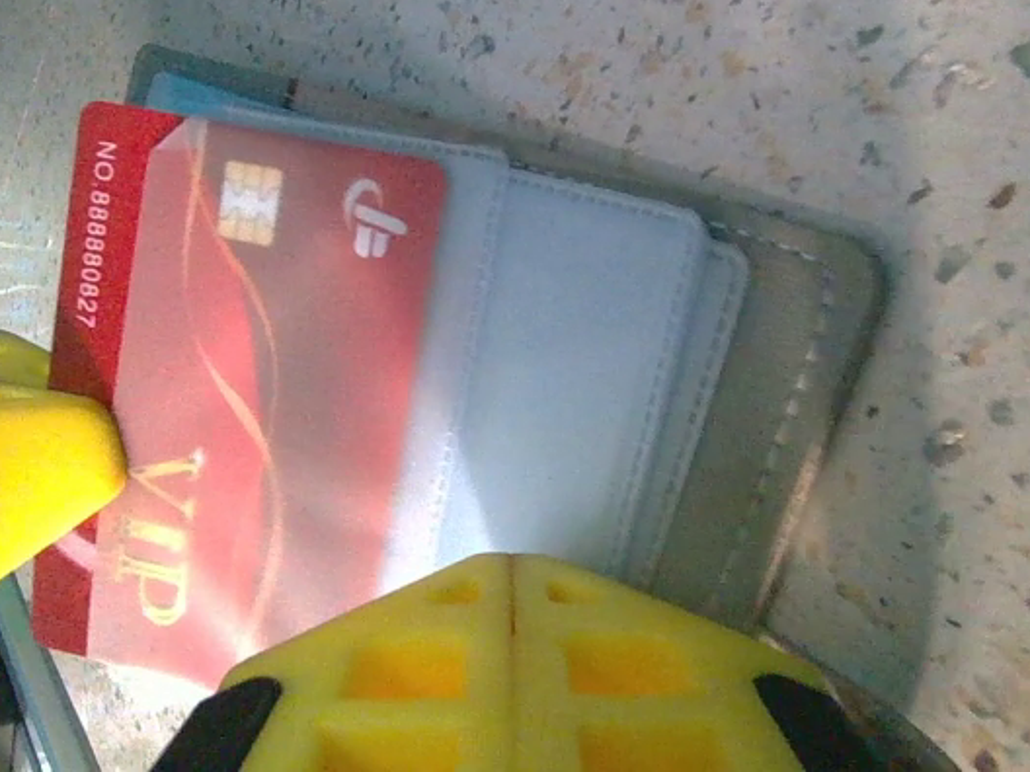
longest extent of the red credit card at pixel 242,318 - 3.3 in
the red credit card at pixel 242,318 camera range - 4.3 in
